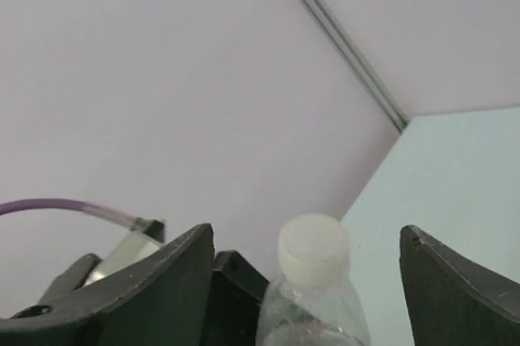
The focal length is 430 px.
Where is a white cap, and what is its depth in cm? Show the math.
Location: (315, 241)
Edges: (278, 250), (349, 250)
Size in the image = 349 − 278 = 71 px
Physical size ≈ 3.2 cm
Depth = focal length × physical size ÷ size in the image = 430 × 3.2 ÷ 71 = 19.4 cm
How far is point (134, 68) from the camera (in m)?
0.750
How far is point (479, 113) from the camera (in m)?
0.892
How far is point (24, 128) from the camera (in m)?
0.664
